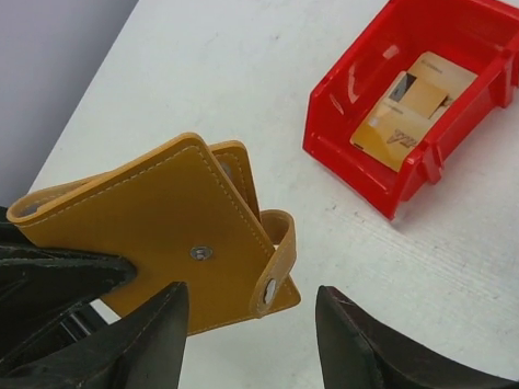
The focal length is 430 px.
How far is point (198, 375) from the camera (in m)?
0.468
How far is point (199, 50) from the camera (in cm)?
58.2
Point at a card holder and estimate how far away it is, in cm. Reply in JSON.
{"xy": [177, 212], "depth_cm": 14.8}
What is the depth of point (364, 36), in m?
0.376
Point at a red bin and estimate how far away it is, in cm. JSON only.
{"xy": [438, 16], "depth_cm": 38.1}
